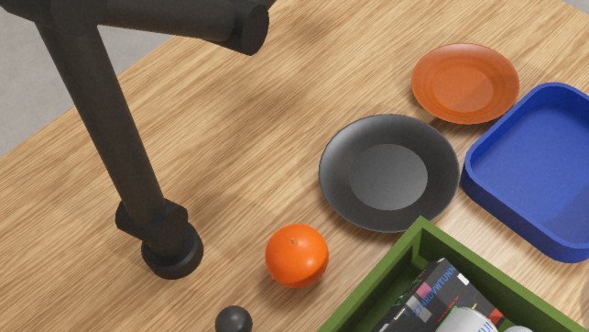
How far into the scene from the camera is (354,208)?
73.8 cm

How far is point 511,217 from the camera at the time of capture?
69.3 cm

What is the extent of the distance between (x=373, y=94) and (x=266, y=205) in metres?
0.23

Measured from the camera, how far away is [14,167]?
0.85m

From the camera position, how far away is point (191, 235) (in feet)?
2.35

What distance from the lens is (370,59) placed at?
0.89 m

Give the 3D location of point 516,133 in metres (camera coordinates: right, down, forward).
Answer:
(0.295, -0.043, 0.781)

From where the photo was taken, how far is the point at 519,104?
0.76 m

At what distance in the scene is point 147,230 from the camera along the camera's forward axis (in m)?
0.64

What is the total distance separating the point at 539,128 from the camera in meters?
0.78

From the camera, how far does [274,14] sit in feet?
3.15

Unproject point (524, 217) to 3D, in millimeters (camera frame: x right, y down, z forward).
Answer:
(265, 60, 673)

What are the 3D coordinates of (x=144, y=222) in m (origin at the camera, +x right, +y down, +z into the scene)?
(-0.160, 0.060, 0.633)
